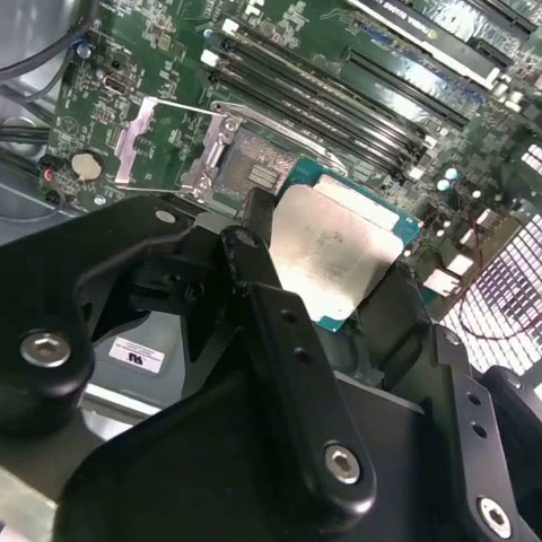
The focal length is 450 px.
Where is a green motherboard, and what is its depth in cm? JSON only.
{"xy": [270, 84], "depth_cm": 28.3}
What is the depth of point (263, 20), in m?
0.266
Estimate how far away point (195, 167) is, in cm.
30.8
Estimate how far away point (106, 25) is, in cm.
26.9
